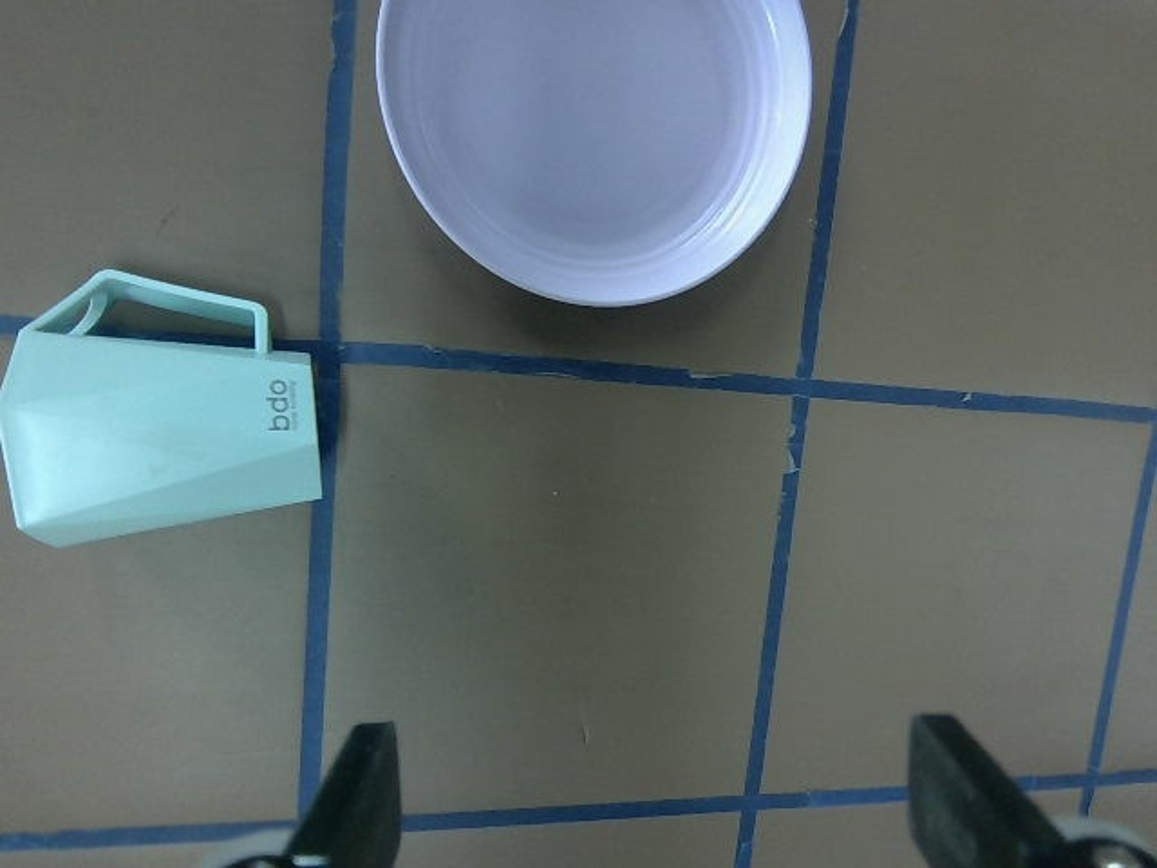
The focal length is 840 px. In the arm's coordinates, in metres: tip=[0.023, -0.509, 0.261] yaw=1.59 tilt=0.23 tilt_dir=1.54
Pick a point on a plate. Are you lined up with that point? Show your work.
Plate: pixel (604, 149)
Spot straight below the gripper: (491, 490)
Error right in the image ≈ 0.058 m
Error up in the image ≈ 0.164 m
Image right, in the arm's axes = (cos(yaw), sin(yaw)) = (cos(1.59), sin(1.59)) = (-0.019, 1.000)
Image up, in the arm's axes = (-sin(yaw), cos(yaw)) = (-1.000, -0.019)
Move = error right * image right + error up * image up = 0.058 * (-0.019, 1.000) + 0.164 * (-1.000, -0.019) = (-0.165, 0.055) m
New position = tip + move = (0.023, -0.509) + (-0.165, 0.055) = (-0.142, -0.454) m
Distance to move = sqrt((-0.165)^2 + 0.055^2) = 0.174 m
Lined up (within 0.02 m)? 0.174 >= 0.02, so no
